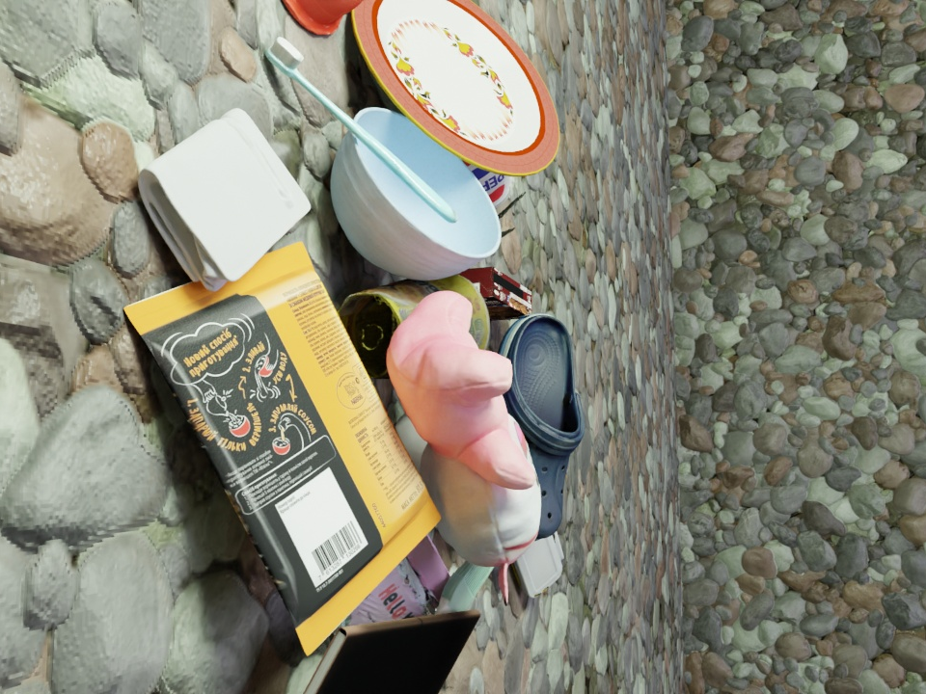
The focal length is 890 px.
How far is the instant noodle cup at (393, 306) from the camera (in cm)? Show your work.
Endpoints: (351, 342), (484, 300)
Physical size: about 11.3 cm
Size in the image = sqrt((484 - 351)^2 + (342 - 300)^2) = 139 px
Distance = focal length * physical size / size in the image = 890 * 11.3 / 139 = 72.4 cm
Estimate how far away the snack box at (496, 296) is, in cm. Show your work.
Endpoints: (482, 267), (518, 318)
Physical size: about 6.9 cm
Size in the image = sqrt((518 - 482)^2 + (318 - 267)^2) = 62 px
Distance = focal length * physical size / size in the image = 890 * 6.9 / 62 = 99.0 cm
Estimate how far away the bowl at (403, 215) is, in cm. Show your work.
Endpoints: (399, 114), (400, 278)
Physical size: about 13.1 cm
Size in the image = sqrt((400 - 399)^2 + (278 - 114)^2) = 164 px
Distance = focal length * physical size / size in the image = 890 * 13.1 / 164 = 71.1 cm
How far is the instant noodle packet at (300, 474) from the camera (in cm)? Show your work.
Endpoints: (167, 289), (342, 623)
Physical size: about 23.7 cm
Size in the image = sqrt((342 - 167)^2 + (623 - 289)^2) = 377 px
Distance = focal length * physical size / size in the image = 890 * 23.7 / 377 = 55.9 cm
